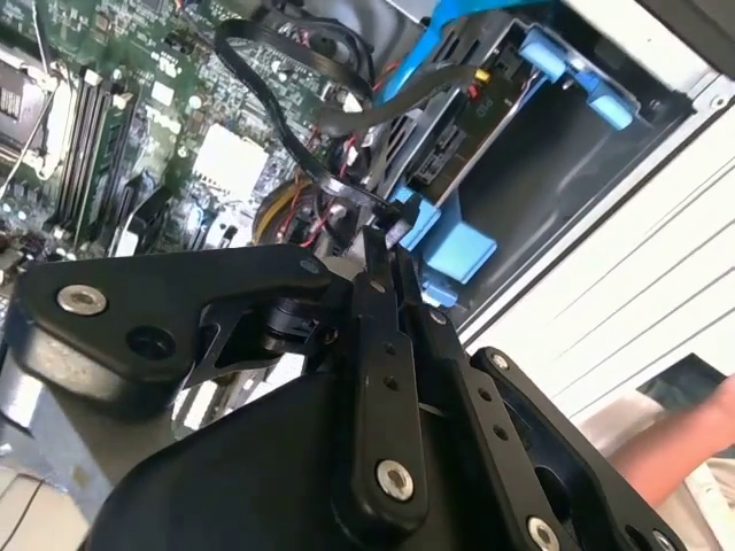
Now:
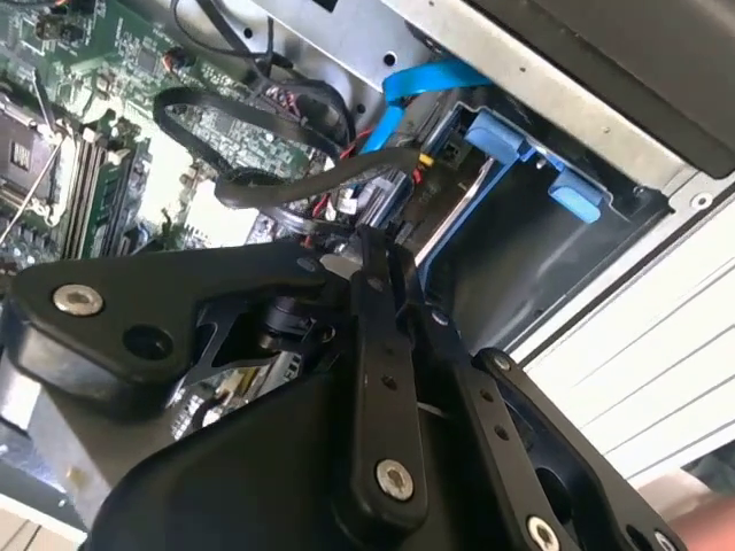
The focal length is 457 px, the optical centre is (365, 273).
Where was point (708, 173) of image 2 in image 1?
[727, 76]
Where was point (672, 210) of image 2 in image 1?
[694, 111]
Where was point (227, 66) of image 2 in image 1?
[238, 3]
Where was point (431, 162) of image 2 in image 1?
[487, 77]
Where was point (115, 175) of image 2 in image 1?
[119, 120]
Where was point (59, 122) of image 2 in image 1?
[52, 65]
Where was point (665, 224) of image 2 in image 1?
[687, 125]
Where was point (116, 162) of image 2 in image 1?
[121, 106]
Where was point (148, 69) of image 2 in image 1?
[152, 7]
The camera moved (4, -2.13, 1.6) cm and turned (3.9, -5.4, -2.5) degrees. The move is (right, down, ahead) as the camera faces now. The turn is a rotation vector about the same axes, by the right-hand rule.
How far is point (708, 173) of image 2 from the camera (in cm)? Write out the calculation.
Match in image 1: (727, 76)
Lens distortion: small
Corrected for the turn = (727, 76) rotated by (-3.9, 5.4, 2.5) degrees = (800, 115)
Shift in x = 800 - 708 = 92 px
Pixels from centre = 800 - 365 = 435 px
Depth = (focal length * move right - pixels from centre * move ahead) / shift = (457 * 4 - 435 * 1.6) / 92 = (1828 - 696) / 92 = 1132 / 92 = 12.3 cm
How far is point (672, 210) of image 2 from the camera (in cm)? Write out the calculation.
Match in image 1: (694, 111)
Lens distortion: small
Corrected for the turn = (694, 111) rotated by (-3.9, 5.4, 2.5) degrees = (763, 150)
Shift in x = 763 - 672 = 91 px
Pixels from centre = 763 - 365 = 398 px
Depth = (focal length * move right - pixels from centre * move ahead) / shift = (457 * 4 - 398 * 1.6) / 91 = (1828 - 636.8) / 91 = 1191.2 / 91 = 13.1 cm
